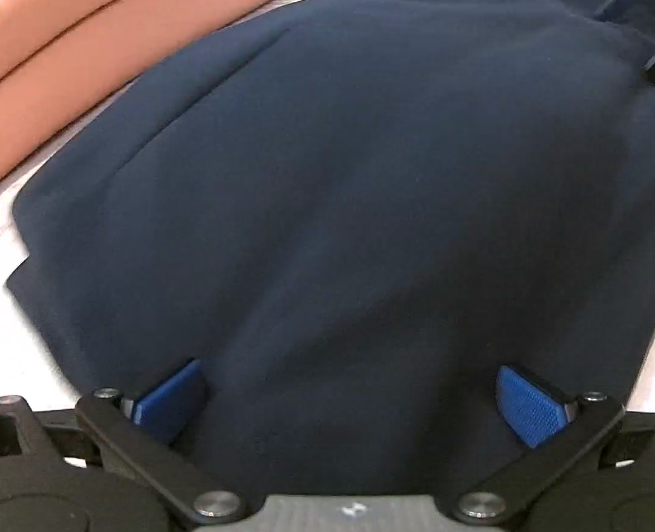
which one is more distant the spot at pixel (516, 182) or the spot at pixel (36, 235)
The spot at pixel (36, 235) is further away.

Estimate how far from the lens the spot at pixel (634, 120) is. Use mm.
About 175 mm.

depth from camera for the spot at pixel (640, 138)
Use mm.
About 169 mm.

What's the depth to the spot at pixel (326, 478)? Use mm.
120 mm from the camera.

